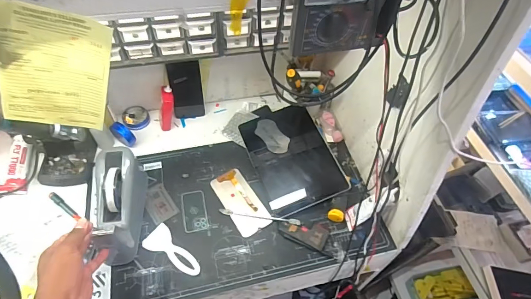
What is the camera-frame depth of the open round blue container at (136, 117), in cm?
81.4
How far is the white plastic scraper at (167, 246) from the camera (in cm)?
62.9
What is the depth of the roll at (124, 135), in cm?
76.1
